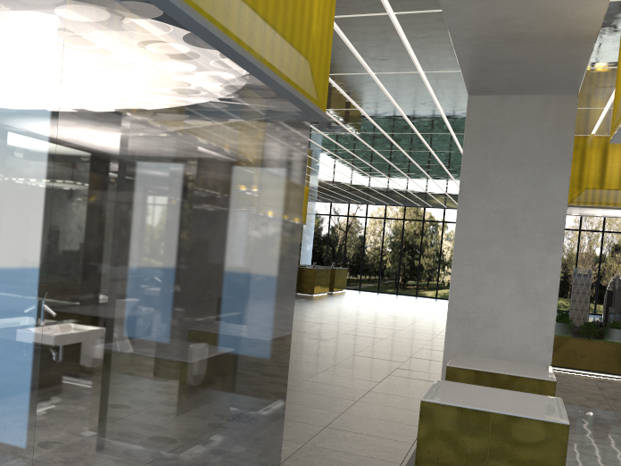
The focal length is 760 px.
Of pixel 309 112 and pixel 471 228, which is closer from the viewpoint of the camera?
pixel 309 112

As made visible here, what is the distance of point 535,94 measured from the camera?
1378 centimetres

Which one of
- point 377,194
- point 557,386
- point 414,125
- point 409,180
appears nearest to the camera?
point 557,386

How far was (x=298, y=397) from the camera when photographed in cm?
1330

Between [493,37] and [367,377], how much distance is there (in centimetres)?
820

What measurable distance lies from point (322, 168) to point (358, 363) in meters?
15.3

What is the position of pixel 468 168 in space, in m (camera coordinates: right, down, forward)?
(2.56, -1.08, 14.02)

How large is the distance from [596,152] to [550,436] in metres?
14.7

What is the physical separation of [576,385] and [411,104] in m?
7.32

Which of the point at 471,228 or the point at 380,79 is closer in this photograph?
the point at 471,228

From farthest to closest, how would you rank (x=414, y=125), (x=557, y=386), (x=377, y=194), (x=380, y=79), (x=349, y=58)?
(x=377, y=194), (x=414, y=125), (x=557, y=386), (x=380, y=79), (x=349, y=58)

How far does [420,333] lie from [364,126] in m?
9.20

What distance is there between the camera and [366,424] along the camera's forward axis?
468 inches

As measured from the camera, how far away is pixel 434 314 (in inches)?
1482

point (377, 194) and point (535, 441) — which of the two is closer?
point (535, 441)

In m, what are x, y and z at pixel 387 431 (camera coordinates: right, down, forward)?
(1.06, 2.89, 11.60)

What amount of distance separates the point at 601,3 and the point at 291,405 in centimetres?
703

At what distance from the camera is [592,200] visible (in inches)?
832

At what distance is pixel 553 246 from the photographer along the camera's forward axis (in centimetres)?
1368

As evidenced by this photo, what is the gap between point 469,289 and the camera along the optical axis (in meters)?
13.9

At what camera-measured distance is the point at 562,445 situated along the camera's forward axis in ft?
25.4

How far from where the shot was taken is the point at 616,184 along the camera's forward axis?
2104cm

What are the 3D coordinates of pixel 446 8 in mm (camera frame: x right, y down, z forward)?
(1452, -2503, 9287)
